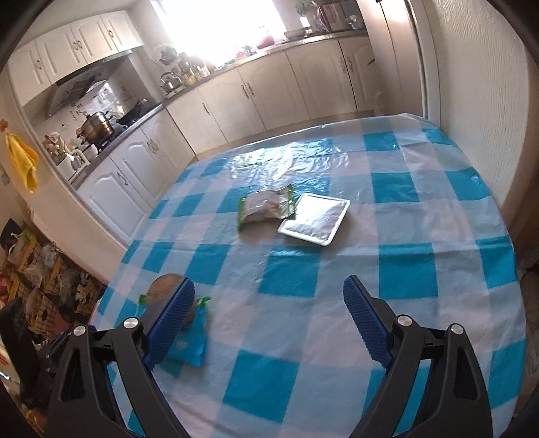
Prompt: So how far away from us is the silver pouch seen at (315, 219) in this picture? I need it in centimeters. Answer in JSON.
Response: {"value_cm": 21.6}

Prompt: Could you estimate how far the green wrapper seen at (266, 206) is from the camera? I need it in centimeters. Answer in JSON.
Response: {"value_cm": 24.6}

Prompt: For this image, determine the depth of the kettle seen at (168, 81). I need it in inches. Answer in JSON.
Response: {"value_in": 63.1}

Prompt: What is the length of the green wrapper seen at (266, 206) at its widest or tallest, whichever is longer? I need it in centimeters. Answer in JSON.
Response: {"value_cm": 7.5}

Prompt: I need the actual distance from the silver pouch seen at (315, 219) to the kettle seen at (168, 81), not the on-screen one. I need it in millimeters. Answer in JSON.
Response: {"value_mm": 2320}

